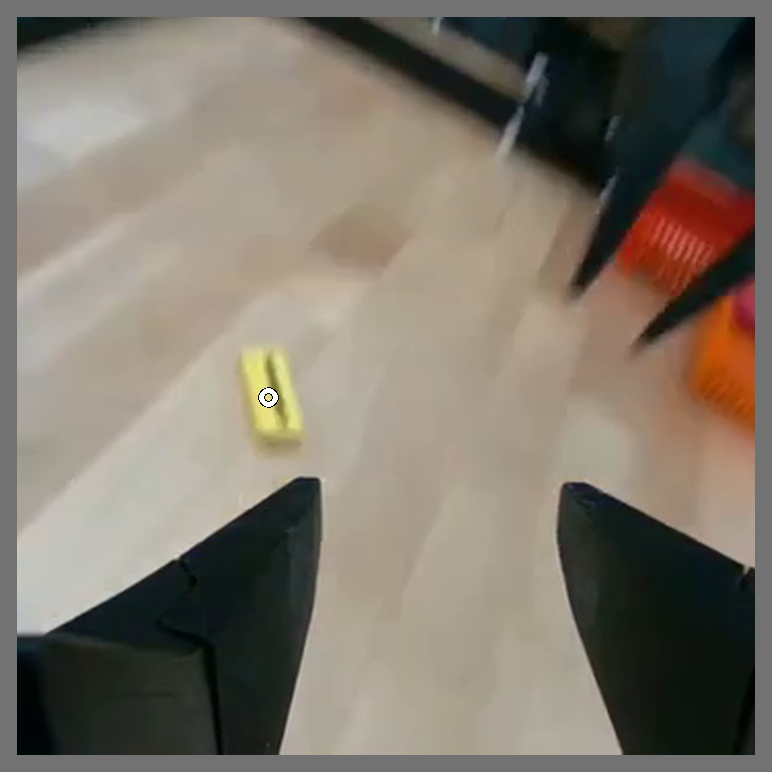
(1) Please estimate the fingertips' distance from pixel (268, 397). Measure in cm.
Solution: 22.3 centimeters.
